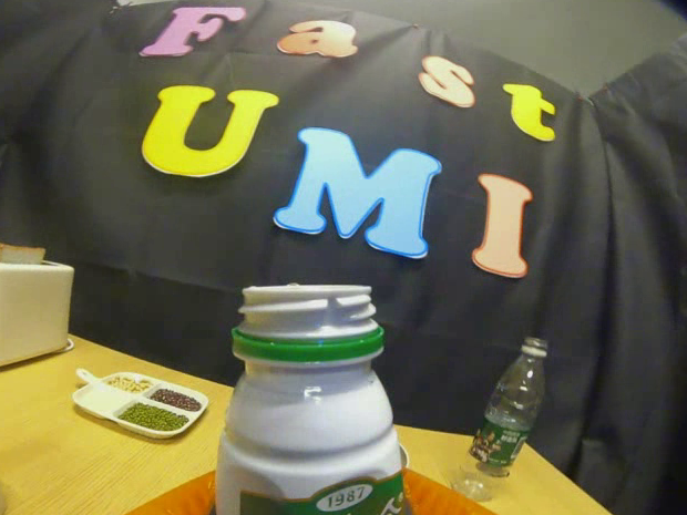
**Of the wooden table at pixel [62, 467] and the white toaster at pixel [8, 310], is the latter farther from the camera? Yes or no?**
yes

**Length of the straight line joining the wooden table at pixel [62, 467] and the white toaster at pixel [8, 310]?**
29.9 cm

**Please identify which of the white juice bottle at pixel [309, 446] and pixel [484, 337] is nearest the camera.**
the white juice bottle at pixel [309, 446]

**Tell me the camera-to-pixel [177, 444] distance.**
28.9 cm

